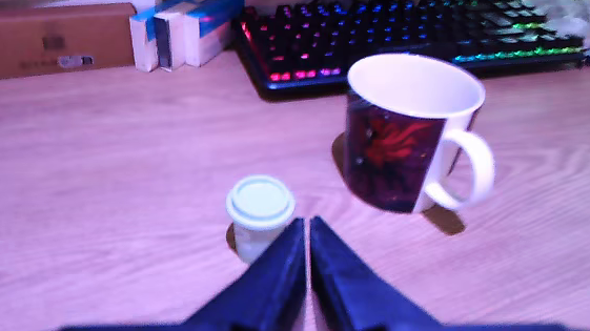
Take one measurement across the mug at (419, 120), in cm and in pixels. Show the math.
Physical size ≈ 10.4 cm
Endpoints: (419, 56), (419, 211)
Size in the image = 211 - 56 = 155 px
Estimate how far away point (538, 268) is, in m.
0.256
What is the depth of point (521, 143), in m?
0.350
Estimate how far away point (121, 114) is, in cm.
34.2
